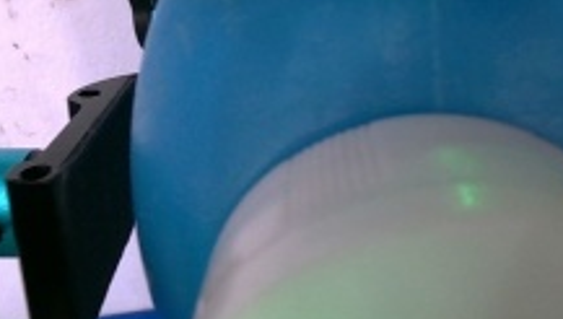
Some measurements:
How far does the camera sit from the surface at (x=79, y=307)? Answer in meters. Format: JSON
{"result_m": 0.101}
What's the distance to the surface at (x=154, y=112) from the camera position? Answer in meters. Format: JSON
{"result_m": 0.087}
Find the real distance, not the image one, between the surface at (x=68, y=224) and the surface at (x=154, y=112). Answer in meters. Format: JSON
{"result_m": 0.026}
What's the camera-distance offset of the surface at (x=81, y=289) beyond the surface at (x=323, y=19)? Answer in meters. Format: JSON
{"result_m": 0.025}
How far does the surface at (x=289, y=32) lie from the point of view of this shot? Answer in meters. Format: JSON
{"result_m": 0.079}
How far is the surface at (x=68, y=224) from where the picture was taken? Answer in meters. Format: JSON
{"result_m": 0.097}
